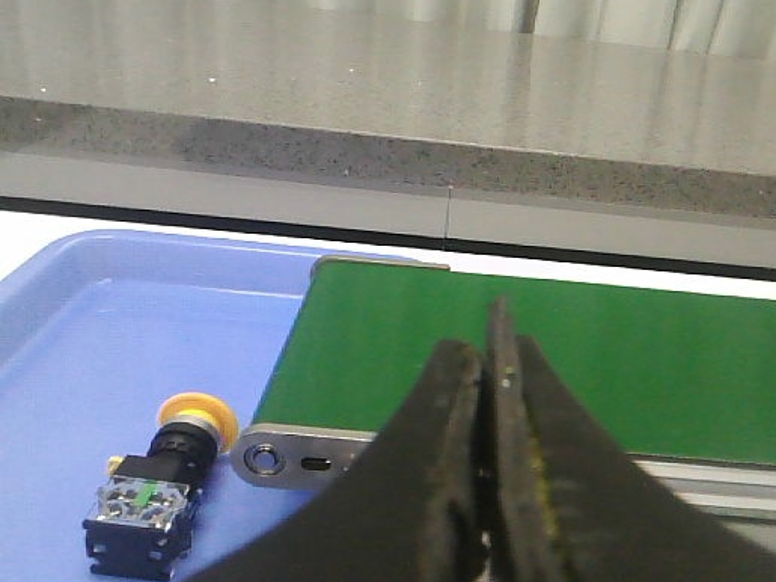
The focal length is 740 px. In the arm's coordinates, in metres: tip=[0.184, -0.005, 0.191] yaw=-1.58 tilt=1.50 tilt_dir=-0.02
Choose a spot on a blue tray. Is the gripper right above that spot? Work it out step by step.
Blue tray: pixel (106, 340)
Where the gripper would land: below the image
Gap right in the image ≈ -0.195 m
Gap up in the image ≈ 0.286 m
Image right, in the arm's axes = (cos(yaw), sin(yaw)) = (cos(-1.58), sin(-1.58)) = (-0.009, -1.000)
Image up, in the arm's axes = (-sin(yaw), cos(yaw)) = (1.000, -0.009)
Move = gap right × image right + gap up × image up = -0.195 × (-0.009, -1.000) + 0.286 × (1.000, -0.009) = (0.288, 0.192) m
Goal = tip + move = (0.184, -0.005) + (0.288, 0.192) = (0.472, 0.187) m
Distance to move = √(0.288² + 0.192²) = 0.346 m
Lined up (within 0.02 m)? 0.346 ≥ 0.02, so no
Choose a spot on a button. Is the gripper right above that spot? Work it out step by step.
Button: pixel (157, 480)
Where the gripper would land: below the image
Gap right in the image ≈ -0.111 m
Gap up in the image ≈ 0.148 m
Image right, in the arm's axes = (cos(yaw), sin(yaw)) = (cos(-1.58), sin(-1.58)) = (-0.009, -1.000)
Image up, in the arm's axes = (-sin(yaw), cos(yaw)) = (1.000, -0.009)
Move = gap right × image right + gap up × image up = -0.111 × (-0.009, -1.000) + 0.148 × (1.000, -0.009) = (0.149, 0.110) m
Goal = tip + move = (0.184, -0.005) + (0.149, 0.110) = (0.333, 0.105) m
Distance to move = √(0.149² + 0.110²) = 0.185 m
Lined up (within 0.02 m)? 0.185 ≥ 0.02, so no
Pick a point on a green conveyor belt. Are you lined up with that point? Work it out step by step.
Green conveyor belt: pixel (633, 362)
Where the gripper would land: below the image
Gap right in the image ≈ 0.094 m
Gap up in the image ≈ 0.208 m
Image right, in the arm's axes = (cos(yaw), sin(yaw)) = (cos(-1.58), sin(-1.58)) = (-0.009, -1.000)
Image up, in the arm's axes = (-sin(yaw), cos(yaw)) = (1.000, -0.009)
Move = gap right × image right + gap up × image up = 0.094 × (-0.009, -1.000) + 0.208 × (1.000, -0.009) = (0.207, -0.096) m
Goal = tip + move = (0.184, -0.005) + (0.207, -0.096) = (0.391, -0.101) m
Distance to move = √(0.207² + (-0.096)²) = 0.228 m
Lined up (within 0.02 m)? 0.228 ≥ 0.02, so no
